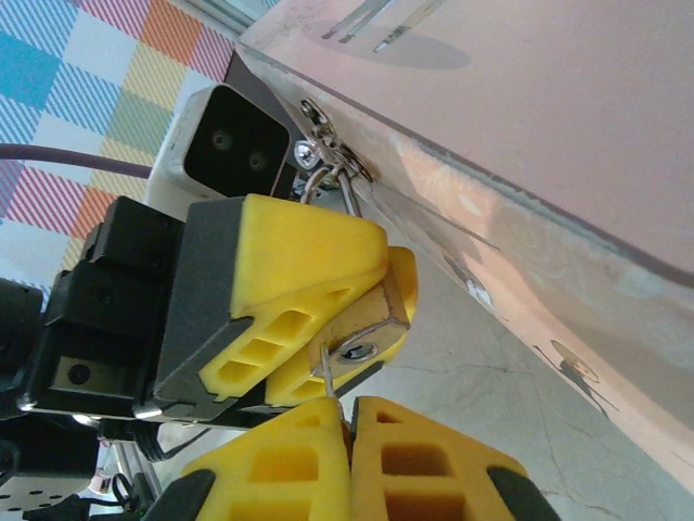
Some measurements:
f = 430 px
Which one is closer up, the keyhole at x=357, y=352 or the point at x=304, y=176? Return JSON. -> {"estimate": "keyhole at x=357, y=352"}
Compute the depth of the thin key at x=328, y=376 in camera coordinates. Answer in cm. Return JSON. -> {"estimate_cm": 10.9}
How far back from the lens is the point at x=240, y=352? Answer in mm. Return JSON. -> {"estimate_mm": 108}
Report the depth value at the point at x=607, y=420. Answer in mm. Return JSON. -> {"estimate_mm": 170}
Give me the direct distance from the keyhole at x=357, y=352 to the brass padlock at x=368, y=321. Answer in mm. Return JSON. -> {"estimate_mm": 11}
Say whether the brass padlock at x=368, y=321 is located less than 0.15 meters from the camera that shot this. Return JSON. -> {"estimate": true}
